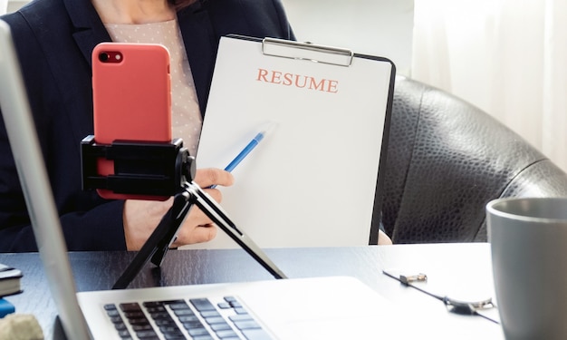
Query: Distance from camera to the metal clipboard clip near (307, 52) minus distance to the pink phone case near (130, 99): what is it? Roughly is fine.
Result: 1 ft
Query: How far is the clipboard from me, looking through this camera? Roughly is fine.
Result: 5 ft
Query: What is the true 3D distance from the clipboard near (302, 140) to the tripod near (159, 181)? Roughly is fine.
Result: 1 ft
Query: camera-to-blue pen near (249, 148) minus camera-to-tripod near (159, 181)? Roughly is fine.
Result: 1 ft
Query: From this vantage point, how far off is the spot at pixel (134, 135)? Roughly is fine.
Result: 4 ft
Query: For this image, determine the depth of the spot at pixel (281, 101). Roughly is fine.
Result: 5 ft
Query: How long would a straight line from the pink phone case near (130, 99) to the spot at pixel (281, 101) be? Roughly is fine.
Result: 1 ft
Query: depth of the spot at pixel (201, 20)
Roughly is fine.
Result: 6 ft
